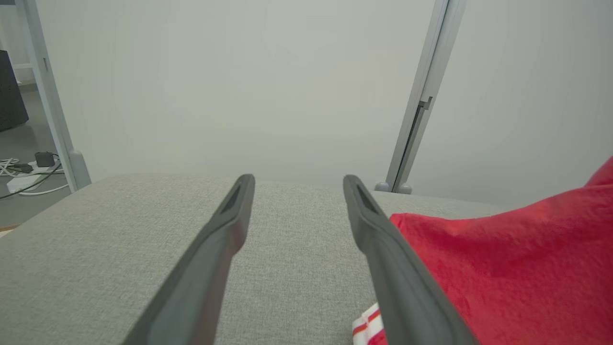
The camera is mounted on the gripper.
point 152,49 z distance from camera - 575 mm.
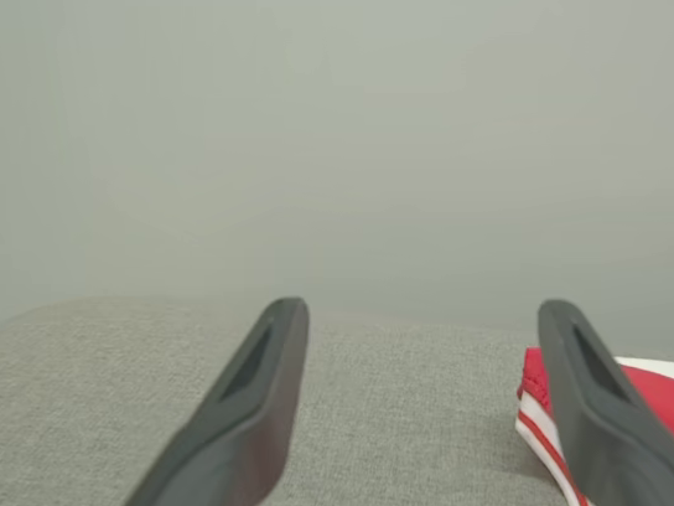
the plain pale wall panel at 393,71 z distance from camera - 622 mm.
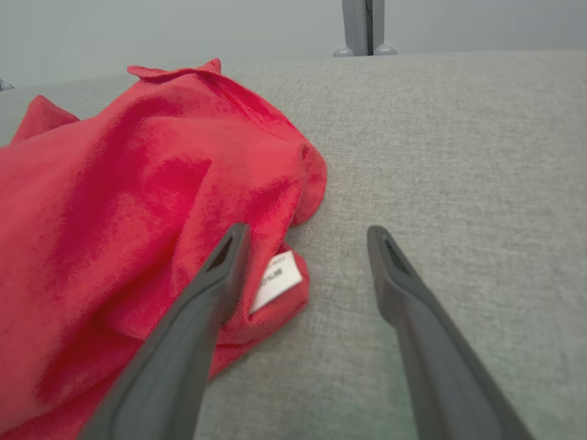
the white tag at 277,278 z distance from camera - 96 mm.
